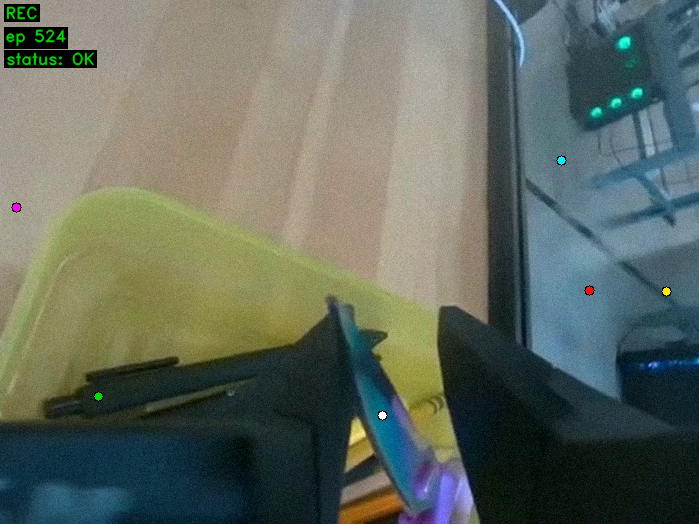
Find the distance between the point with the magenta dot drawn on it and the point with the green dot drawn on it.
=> 0.07m.
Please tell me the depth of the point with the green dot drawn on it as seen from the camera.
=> 0.14m.
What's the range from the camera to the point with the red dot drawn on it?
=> 2.38m.
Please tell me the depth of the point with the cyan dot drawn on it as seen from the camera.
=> 2.59m.
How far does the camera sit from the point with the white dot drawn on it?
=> 0.09m.
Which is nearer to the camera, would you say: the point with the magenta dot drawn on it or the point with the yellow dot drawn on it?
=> The point with the magenta dot drawn on it.
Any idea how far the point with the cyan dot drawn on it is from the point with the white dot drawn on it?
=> 2.82m.
